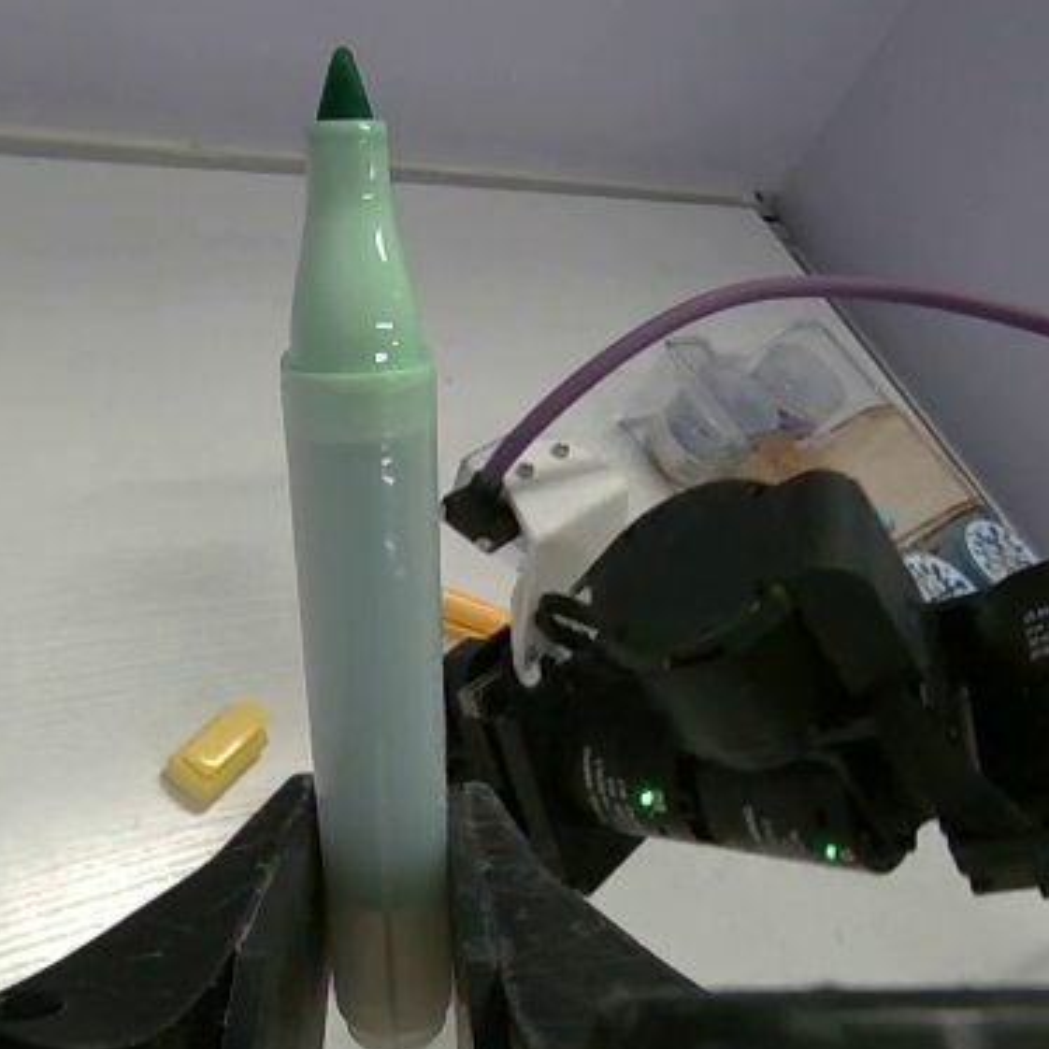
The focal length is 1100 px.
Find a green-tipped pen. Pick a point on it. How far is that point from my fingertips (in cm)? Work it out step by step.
Where the fingertips would meet: pixel (391, 800), depth ≈ 14.9 cm
Green-tipped pen: pixel (368, 497), depth ≈ 9.8 cm
Forward = object depth − fingertip depth = 9.8 − 14.9 = -5.1 cm
Right of the fingertips ≈ 0.0 cm
Down from the fingertips ≈ -3.2 cm
Straight-line distance = √(forward² + right² + down²) = √((-5.1)² + 0.0² + (-3.2)²) = 6.0 cm
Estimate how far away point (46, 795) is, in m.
0.410
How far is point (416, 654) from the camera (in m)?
0.107
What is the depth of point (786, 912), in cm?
51.6
